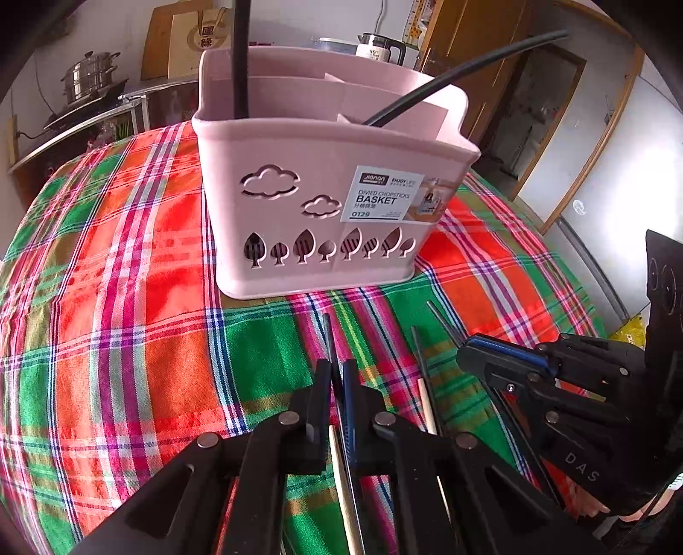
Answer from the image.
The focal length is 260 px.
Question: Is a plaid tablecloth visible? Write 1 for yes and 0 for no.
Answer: 1

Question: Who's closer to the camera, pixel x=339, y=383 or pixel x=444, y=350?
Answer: pixel x=339, y=383

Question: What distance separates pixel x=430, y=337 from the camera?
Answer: roughly 17.0 cm

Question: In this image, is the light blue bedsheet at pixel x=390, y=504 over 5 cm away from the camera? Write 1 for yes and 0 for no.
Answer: light blue bedsheet not found

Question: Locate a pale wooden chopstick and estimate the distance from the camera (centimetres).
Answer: x=342, y=478, 10.7 cm

